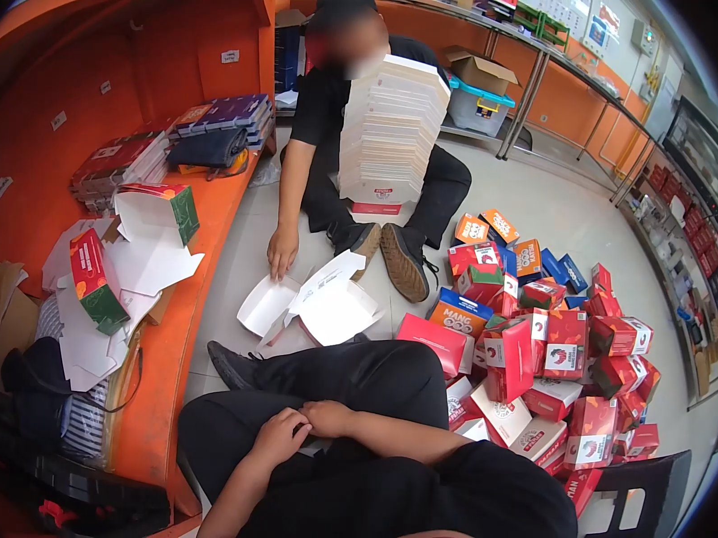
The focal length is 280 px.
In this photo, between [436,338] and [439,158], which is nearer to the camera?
[436,338]

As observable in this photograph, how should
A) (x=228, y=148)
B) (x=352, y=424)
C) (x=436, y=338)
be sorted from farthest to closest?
(x=228, y=148), (x=436, y=338), (x=352, y=424)

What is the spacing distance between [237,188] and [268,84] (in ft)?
1.802

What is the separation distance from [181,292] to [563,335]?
92.4cm

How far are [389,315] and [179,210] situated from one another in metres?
0.601

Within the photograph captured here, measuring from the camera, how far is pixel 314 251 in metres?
0.893

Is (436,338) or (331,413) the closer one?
(331,413)

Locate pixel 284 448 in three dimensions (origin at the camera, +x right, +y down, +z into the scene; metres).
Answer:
(-0.116, 0.290, 0.367)

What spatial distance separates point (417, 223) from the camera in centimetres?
93.7

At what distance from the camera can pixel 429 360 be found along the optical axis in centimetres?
48.3

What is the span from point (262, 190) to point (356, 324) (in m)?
0.672

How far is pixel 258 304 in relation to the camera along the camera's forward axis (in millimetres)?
718

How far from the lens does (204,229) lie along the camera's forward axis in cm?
65.7

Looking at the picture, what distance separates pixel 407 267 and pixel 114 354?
756 mm

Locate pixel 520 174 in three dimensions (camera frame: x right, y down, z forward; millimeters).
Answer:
(1160, -681, 1654)

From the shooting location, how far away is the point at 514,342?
51.7cm

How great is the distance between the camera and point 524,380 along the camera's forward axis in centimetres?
51.7

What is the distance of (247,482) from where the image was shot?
30.1 centimetres

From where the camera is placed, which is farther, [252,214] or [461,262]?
[252,214]

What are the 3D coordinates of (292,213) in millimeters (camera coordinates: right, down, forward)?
(-188, -161, 768)

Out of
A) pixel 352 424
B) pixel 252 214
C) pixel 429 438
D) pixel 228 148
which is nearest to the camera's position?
pixel 429 438

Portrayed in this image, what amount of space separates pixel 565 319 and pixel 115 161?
1395 mm

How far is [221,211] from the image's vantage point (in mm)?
690
